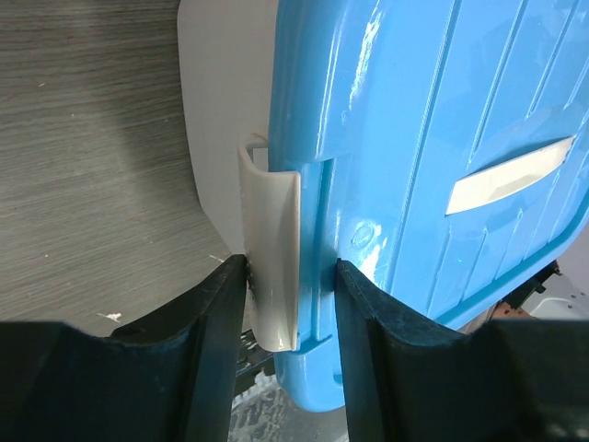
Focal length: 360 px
For the white latch at 271,230 versus the spot at 541,230, the deeper object is the spot at 541,230.
Between the spot at 475,227 and the spot at 358,157, the greater distance from the camera belongs to the spot at 475,227.
By my estimate, the spot at 45,172 is 0.231 meters from the camera.
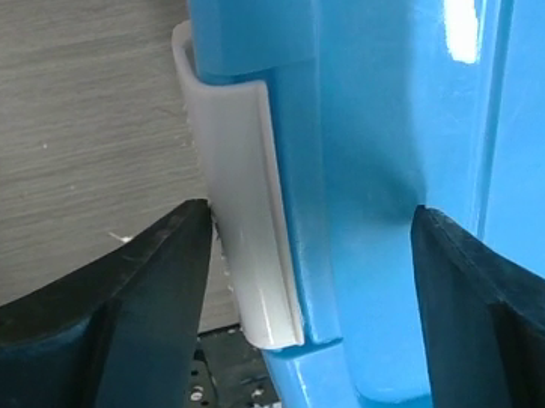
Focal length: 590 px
For the blue lid at 468,9 versus the spot at 205,354, the deeper object is the spot at 205,354.
Between the spot at 109,330 and the white latch at 243,222, the greater distance from the camera belongs to the white latch at 243,222.
By my estimate, the spot at 494,151 is 0.144 meters from the camera.
